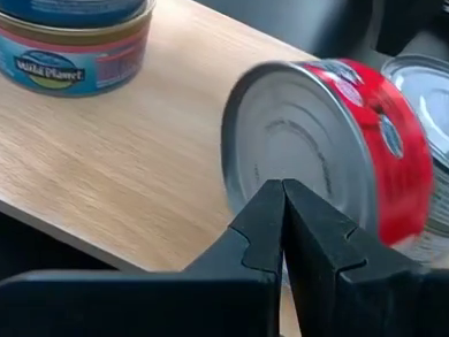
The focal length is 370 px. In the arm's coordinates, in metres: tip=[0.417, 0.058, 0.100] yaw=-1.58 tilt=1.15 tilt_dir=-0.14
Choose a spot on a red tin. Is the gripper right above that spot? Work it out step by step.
Red tin: at (375, 142)
Going straight down, the gripper lands at: (235, 281)
Error right in the picture ≈ 0.019 m
Error up in the picture ≈ 0.008 m
Picture right, in the arm's axes = (cos(yaw), sin(yaw)) = (cos(-1.58), sin(-1.58)) = (-0.009, -1.000)
Picture up, in the arm's axes = (-sin(yaw), cos(yaw)) = (1.000, -0.009)
Move = error right · picture right + error up · picture up = 0.019 · (-0.009, -1.000) + 0.008 · (1.000, -0.009) = (0.008, -0.019) m
Goal = tip + move = (0.417, 0.058) + (0.008, -0.019) = (0.425, 0.039) m
Length of the move = √(0.008² + (-0.019)²) = 0.021 m
Lined up (within 0.02 m)? 0.021 ≥ 0.02, so no
